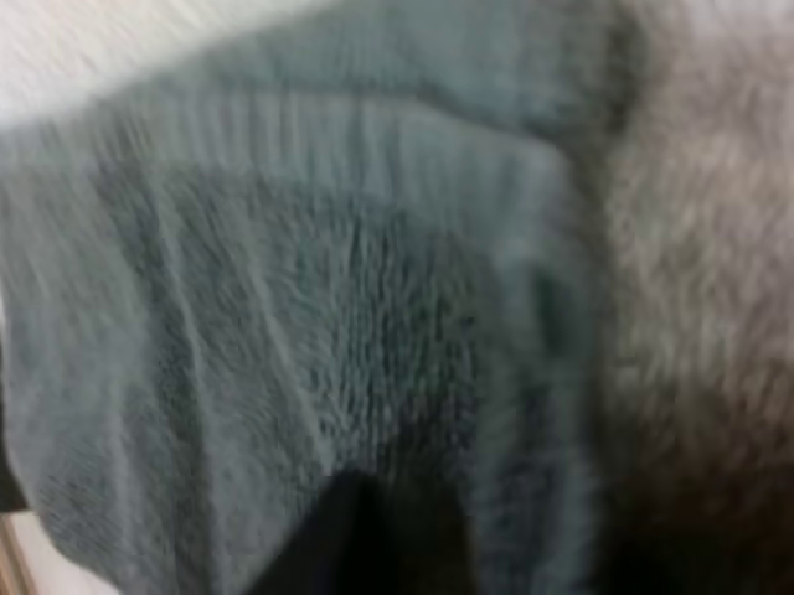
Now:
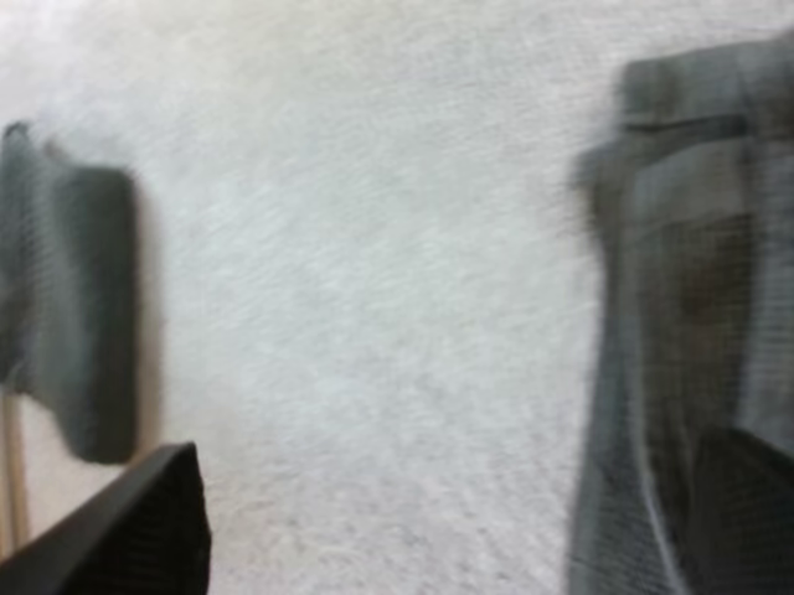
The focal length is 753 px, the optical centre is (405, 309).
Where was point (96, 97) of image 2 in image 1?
out of view
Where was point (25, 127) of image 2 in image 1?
out of view
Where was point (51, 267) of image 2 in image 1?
out of view
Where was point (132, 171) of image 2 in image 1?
out of view
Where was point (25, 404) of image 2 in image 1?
out of view
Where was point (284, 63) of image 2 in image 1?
out of view
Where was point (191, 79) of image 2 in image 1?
out of view
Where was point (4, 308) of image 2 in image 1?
out of view
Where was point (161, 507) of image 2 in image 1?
on the gripper
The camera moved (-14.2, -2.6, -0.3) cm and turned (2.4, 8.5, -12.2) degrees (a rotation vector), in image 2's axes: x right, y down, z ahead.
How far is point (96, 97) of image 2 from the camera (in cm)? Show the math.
In image 1: out of view, so can't triangulate
Estimated depth ≈ 36.3 cm
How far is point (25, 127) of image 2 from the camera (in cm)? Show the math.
In image 1: out of view, so can't triangulate
Estimated depth ≈ 42.4 cm
